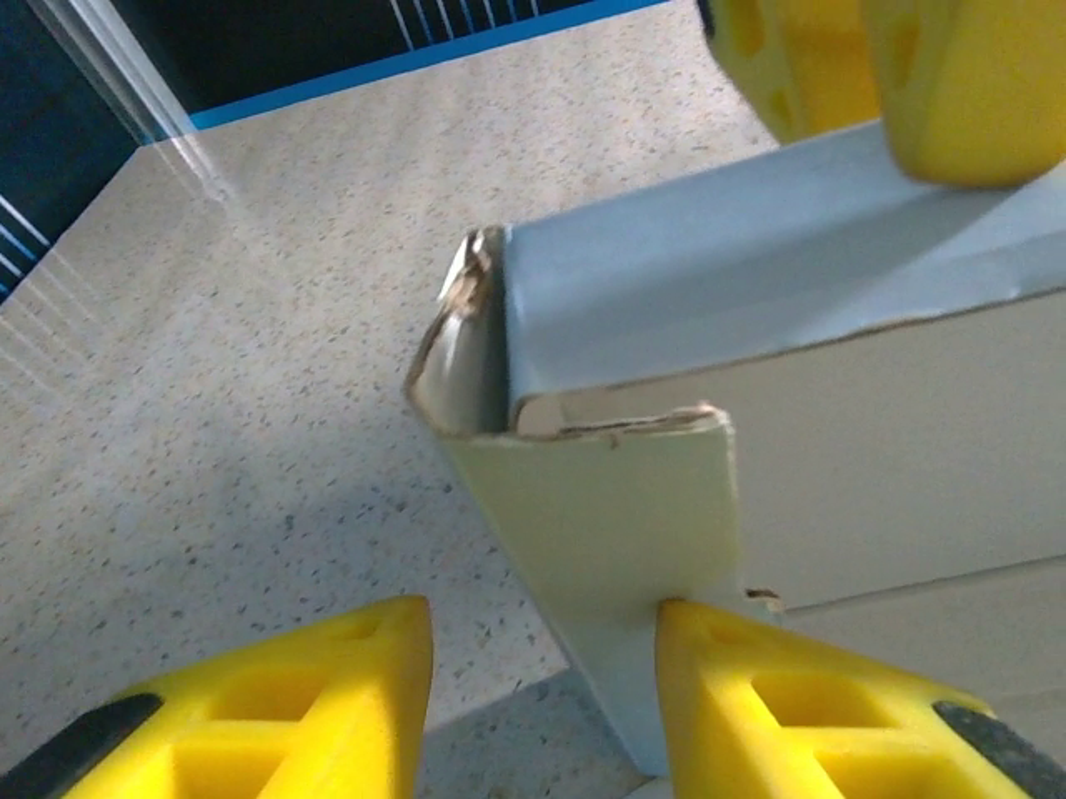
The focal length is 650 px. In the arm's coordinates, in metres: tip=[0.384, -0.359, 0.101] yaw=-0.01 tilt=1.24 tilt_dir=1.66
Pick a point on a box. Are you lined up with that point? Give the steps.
Box: pixel (811, 300)
Spot straight below the gripper: (541, 636)
Offset right in the image ≈ 0.041 m
Offset up in the image ≈ 0.015 m
Image right, in the arm's axes = (cos(yaw), sin(yaw)) = (cos(-0.01), sin(-0.01)) = (1.000, -0.010)
Image up, in the arm's axes = (-sin(yaw), cos(yaw)) = (0.010, 1.000)
Move = offset right × image right + offset up × image up = 0.041 × (1.000, -0.010) + 0.015 × (0.010, 1.000) = (0.041, 0.015) m
Target = tip + move = (0.384, -0.359) + (0.041, 0.015) = (0.425, -0.344) m
Length of the move = √(0.041² + 0.015²) = 0.044 m
Lined up (within 0.02 m)? 0.044 ≥ 0.02, so no
